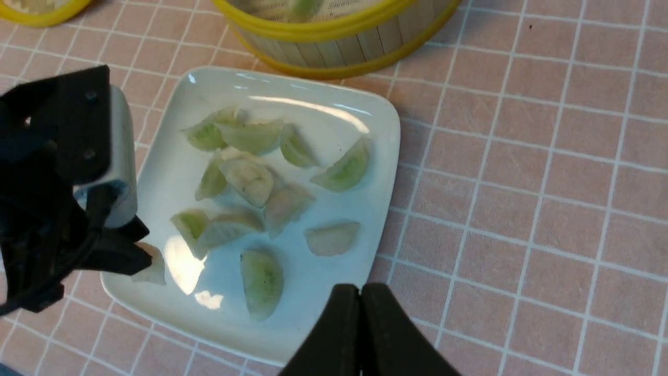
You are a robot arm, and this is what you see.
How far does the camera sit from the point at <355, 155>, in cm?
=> 39.1 cm
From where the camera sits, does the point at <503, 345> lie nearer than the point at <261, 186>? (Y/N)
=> Y
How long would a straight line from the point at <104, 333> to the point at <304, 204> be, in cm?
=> 21.7 cm
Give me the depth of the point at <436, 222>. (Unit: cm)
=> 38.6 cm
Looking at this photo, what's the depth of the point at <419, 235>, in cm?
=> 38.5 cm
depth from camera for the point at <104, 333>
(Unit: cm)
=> 43.0 cm
